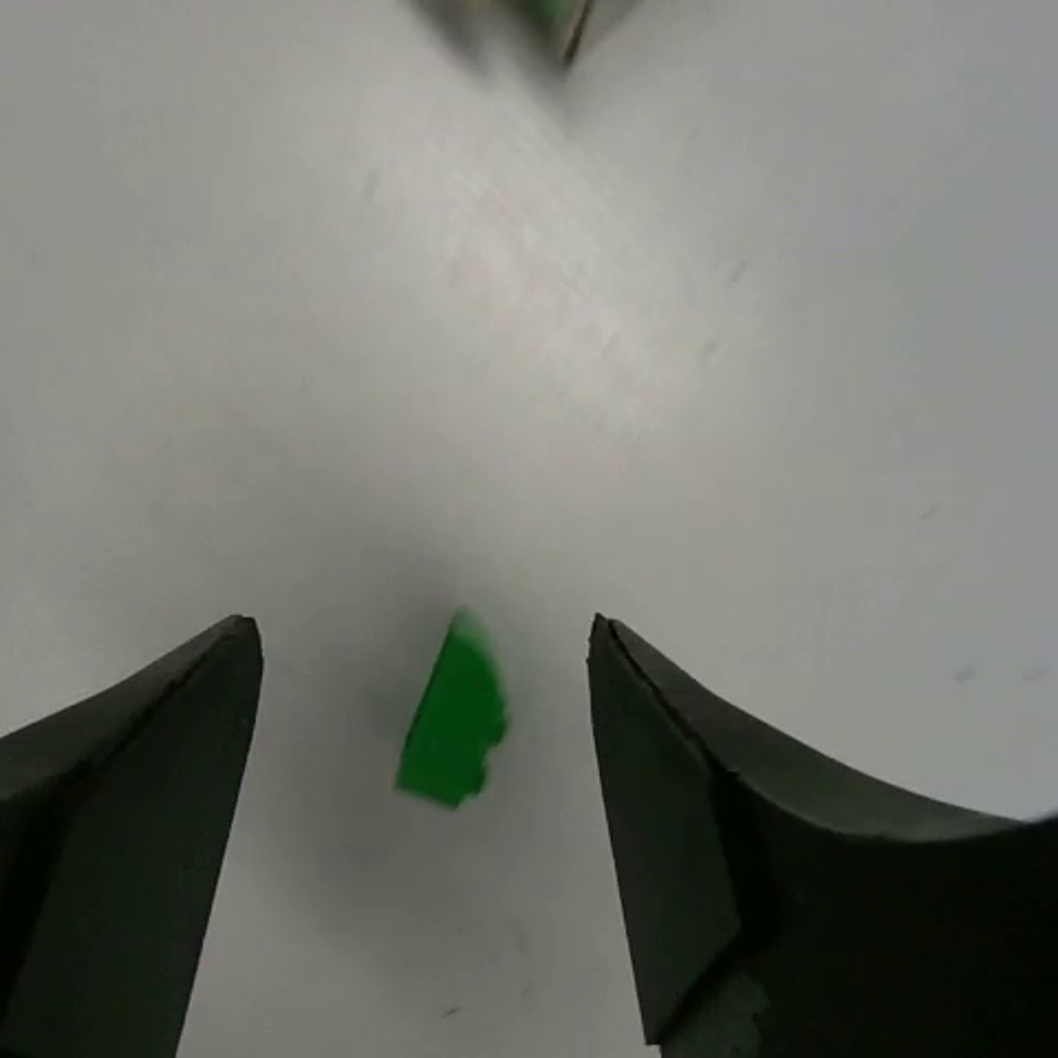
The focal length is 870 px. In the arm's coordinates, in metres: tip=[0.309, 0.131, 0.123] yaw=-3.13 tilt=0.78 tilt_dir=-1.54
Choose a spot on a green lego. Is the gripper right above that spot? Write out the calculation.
Green lego: pixel (461, 717)
Spot straight below the gripper: (444, 556)
Gap right in the picture ≈ 0.007 m
Gap up in the picture ≈ -0.041 m
Picture right, in the arm's axes = (cos(yaw), sin(yaw)) = (cos(-3.13), sin(-3.13)) = (-1.000, -0.012)
Picture up, in the arm's axes = (-sin(yaw), cos(yaw)) = (0.012, -1.000)
Move = gap right × picture right + gap up × picture up = 0.007 × (-1.000, -0.012) + (-0.041) × (0.012, -1.000) = (-0.007, 0.041) m
New position = tip + move = (0.309, 0.131) + (-0.007, 0.041) = (0.302, 0.172) m
Distance to move = √((-0.007)² + 0.041²) = 0.042 m
Lined up (within 0.02 m)? 0.042 ≥ 0.02, so no
